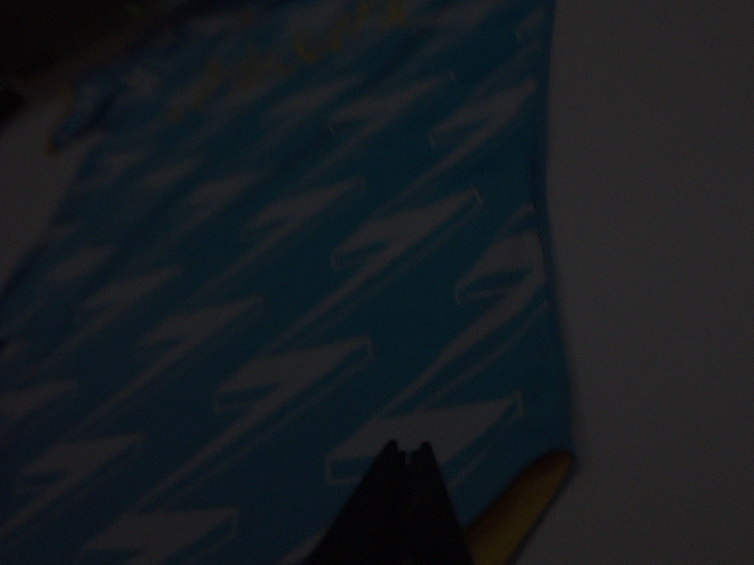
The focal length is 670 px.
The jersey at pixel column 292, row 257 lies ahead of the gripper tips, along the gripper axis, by 24.9cm.
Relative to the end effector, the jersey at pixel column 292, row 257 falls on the left.
